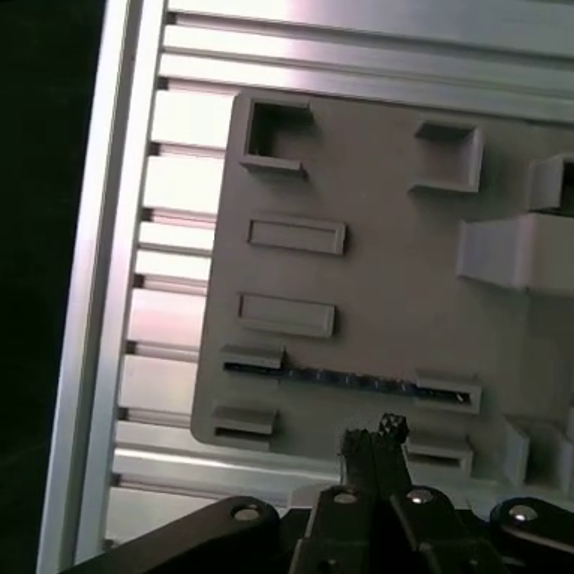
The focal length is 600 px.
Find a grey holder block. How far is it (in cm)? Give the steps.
Pixel: (541, 254)
Edge pixels: (524, 291), (533, 213)
Span in pixels = √((533 - 524)² + (291 - 213)²) = 79 px
Actual span ≈ 2.7 cm
Depth = focal length · actual span / span in pixels = 600 · 2.7 / 79 = 20.5 cm
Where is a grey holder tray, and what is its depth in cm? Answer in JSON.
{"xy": [399, 249], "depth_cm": 34.6}
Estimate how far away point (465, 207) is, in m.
0.347
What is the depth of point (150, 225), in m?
0.355
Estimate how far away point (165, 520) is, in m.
0.350
